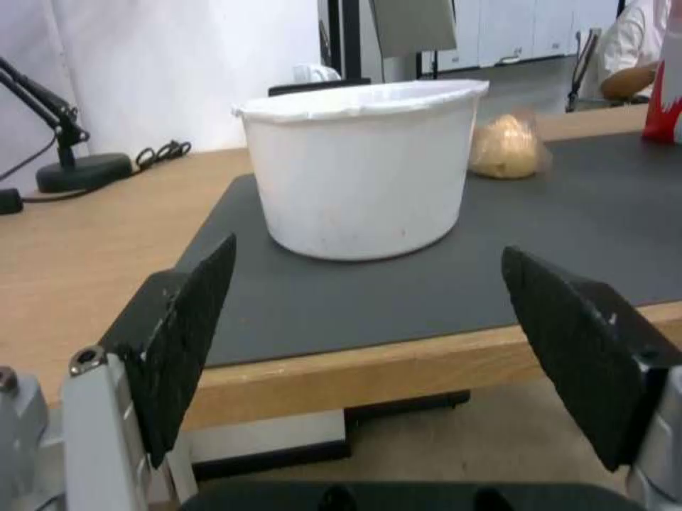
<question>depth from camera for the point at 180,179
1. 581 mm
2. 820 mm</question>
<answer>1.</answer>
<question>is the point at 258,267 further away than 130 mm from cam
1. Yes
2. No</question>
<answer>1.</answer>
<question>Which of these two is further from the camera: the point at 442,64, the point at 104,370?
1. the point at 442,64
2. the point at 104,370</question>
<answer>1.</answer>
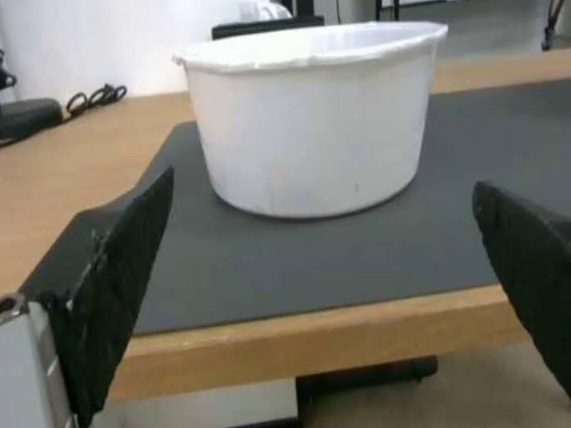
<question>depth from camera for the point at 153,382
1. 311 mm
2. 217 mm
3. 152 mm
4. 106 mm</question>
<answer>2.</answer>
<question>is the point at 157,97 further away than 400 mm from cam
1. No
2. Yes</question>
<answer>2.</answer>
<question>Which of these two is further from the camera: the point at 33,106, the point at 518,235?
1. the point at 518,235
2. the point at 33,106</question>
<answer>2.</answer>
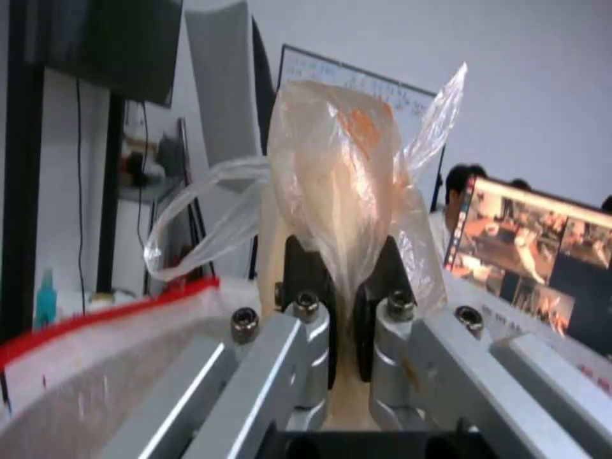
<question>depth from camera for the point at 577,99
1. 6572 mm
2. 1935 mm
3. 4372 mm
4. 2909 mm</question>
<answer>4.</answer>
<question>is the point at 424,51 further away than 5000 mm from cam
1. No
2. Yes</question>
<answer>1.</answer>
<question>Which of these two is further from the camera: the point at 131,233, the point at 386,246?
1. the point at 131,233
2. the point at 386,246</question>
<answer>1.</answer>
